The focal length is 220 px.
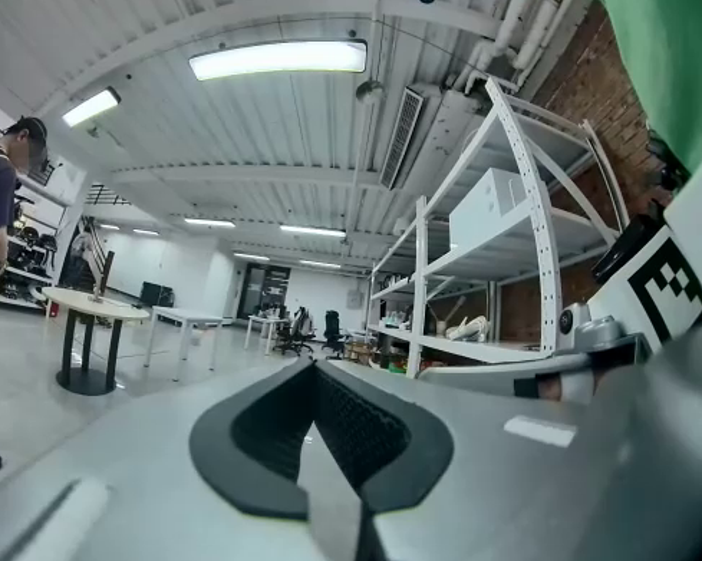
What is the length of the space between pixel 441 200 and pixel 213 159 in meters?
2.96

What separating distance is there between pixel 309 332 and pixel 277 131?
14.299 ft

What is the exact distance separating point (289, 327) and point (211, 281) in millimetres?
2381

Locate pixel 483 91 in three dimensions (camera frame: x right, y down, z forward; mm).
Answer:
(1045, -1331, 1172)

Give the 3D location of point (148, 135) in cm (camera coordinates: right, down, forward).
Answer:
(-259.5, -188.3, 170.2)

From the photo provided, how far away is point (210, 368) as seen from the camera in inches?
100.02

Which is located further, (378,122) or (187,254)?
(187,254)

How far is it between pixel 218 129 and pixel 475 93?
8.369 feet

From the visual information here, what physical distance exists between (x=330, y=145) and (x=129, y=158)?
11.047 feet

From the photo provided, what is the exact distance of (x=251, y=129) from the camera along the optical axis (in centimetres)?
188.6

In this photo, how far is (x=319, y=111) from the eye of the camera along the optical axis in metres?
1.68

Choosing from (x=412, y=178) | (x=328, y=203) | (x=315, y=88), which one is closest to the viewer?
(x=315, y=88)

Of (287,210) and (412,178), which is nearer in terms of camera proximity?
(412,178)

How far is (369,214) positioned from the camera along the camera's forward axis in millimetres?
3806

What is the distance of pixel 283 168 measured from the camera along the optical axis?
250.3 centimetres

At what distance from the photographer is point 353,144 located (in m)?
2.12

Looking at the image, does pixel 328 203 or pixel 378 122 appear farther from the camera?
pixel 328 203

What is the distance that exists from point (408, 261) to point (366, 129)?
162.1 centimetres

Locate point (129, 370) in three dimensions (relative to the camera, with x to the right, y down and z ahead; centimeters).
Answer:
(-229.6, 108.0, 155.4)

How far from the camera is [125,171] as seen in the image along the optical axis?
7.656 ft

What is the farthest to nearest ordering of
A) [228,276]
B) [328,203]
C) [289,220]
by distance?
1. [228,276]
2. [289,220]
3. [328,203]

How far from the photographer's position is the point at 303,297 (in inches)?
226.94

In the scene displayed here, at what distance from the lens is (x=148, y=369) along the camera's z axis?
1.79 m
